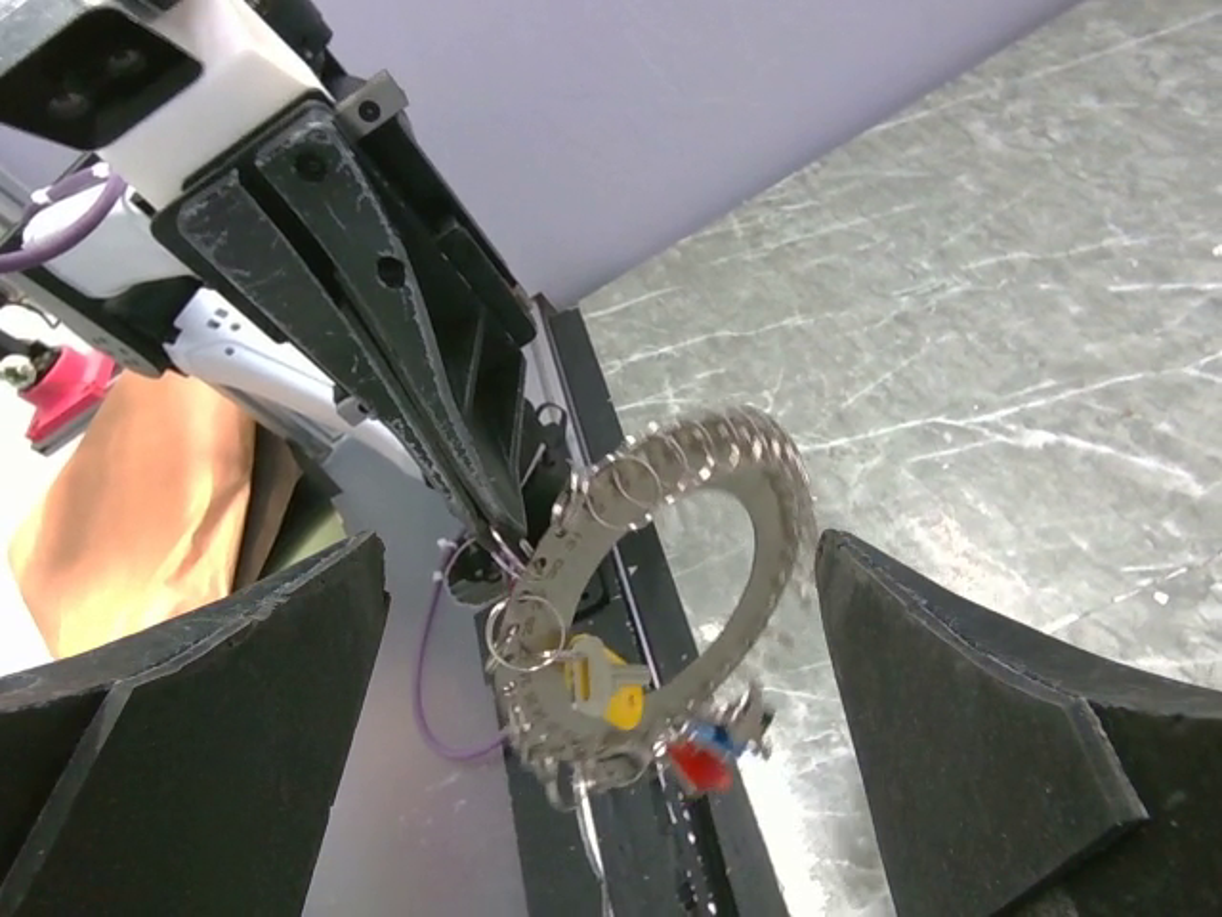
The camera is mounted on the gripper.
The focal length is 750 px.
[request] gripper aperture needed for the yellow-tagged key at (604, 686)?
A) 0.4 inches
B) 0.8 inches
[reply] B
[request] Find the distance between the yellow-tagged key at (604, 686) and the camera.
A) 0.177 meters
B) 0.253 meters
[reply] B
